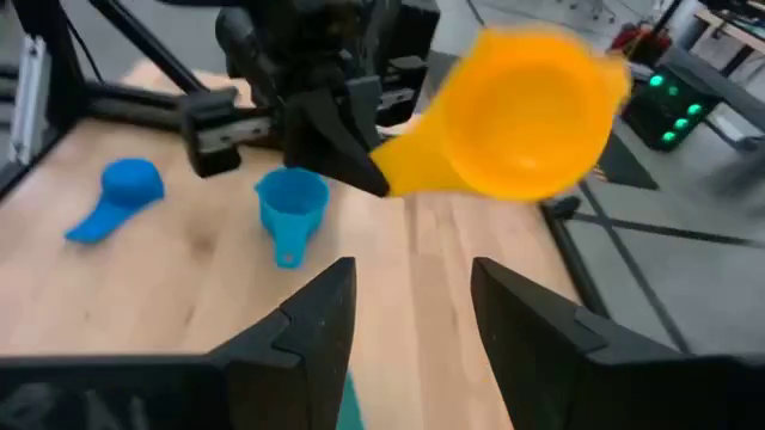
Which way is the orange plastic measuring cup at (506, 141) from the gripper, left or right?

right

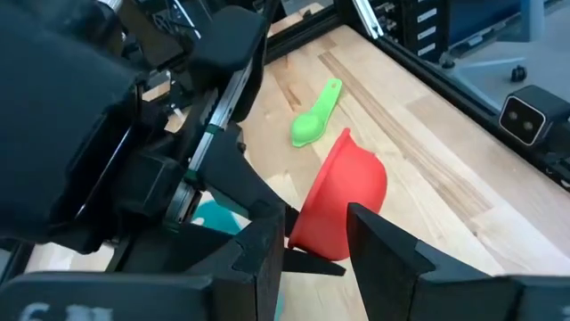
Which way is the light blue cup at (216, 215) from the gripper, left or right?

left

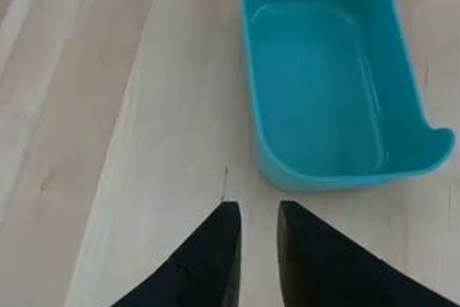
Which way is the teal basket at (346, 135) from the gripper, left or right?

right

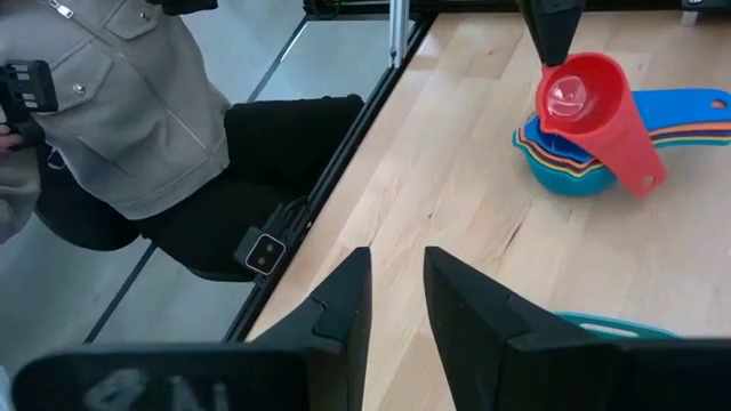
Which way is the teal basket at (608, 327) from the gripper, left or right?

right

